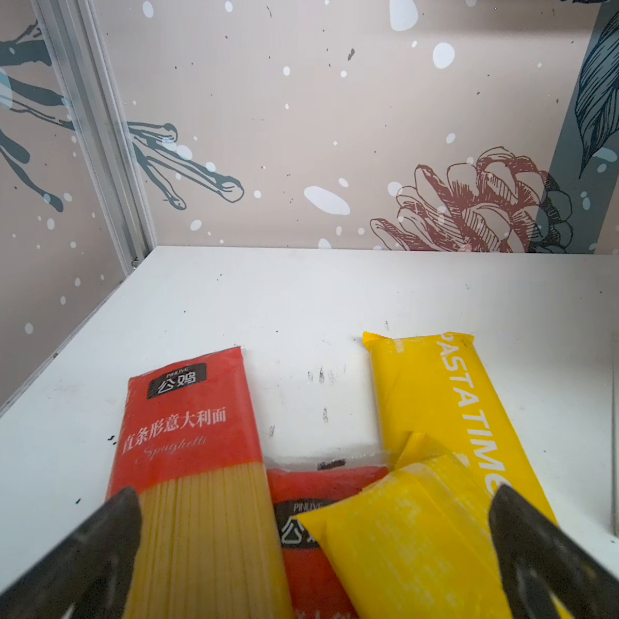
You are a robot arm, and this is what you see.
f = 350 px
Compute the offset of the red spaghetti pack from the fingertips (where they meet when closed) in the camera frame, x right, y up, z backward, in inches.
Answer: (-2.9, -0.7, -4.5)
